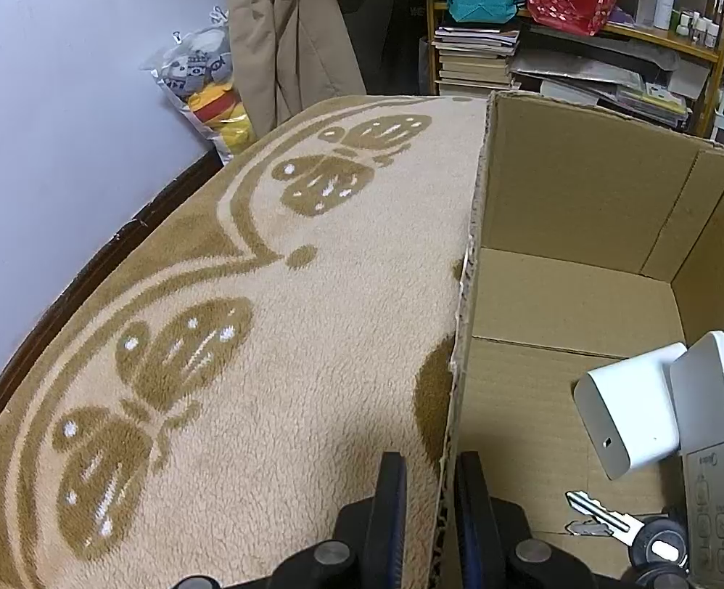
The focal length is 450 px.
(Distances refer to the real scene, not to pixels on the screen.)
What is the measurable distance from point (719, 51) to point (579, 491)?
1.033 m

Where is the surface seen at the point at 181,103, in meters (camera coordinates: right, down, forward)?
(-0.461, -0.483, 0.988)

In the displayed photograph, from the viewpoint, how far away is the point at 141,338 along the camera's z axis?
29.8 cm

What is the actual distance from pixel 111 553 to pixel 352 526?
19.4 centimetres

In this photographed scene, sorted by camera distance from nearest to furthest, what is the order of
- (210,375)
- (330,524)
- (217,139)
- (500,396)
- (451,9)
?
(330,524) < (500,396) < (210,375) < (451,9) < (217,139)

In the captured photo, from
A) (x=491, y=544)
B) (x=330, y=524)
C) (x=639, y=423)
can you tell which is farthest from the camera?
(x=330, y=524)

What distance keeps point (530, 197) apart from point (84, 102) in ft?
3.443

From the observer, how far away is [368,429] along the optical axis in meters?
0.216

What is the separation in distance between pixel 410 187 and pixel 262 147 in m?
0.207

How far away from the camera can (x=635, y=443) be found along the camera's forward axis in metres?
0.159

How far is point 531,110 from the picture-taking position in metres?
0.195

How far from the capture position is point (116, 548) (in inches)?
7.55

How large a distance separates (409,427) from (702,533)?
0.148 meters

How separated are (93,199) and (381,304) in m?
1.003

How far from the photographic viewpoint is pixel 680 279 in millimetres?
233

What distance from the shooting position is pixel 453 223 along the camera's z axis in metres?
0.313

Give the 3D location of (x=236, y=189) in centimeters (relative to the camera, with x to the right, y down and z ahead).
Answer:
(-12.3, -10.3, 41.5)

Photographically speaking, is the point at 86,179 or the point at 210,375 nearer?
the point at 210,375

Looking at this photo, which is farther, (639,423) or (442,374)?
(442,374)

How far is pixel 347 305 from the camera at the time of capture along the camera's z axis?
0.907 ft

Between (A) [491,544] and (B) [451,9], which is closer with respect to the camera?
(A) [491,544]

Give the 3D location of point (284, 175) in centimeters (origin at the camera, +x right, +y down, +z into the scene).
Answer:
(-7.5, -11.3, 41.2)

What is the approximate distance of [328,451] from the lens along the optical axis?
0.693 feet
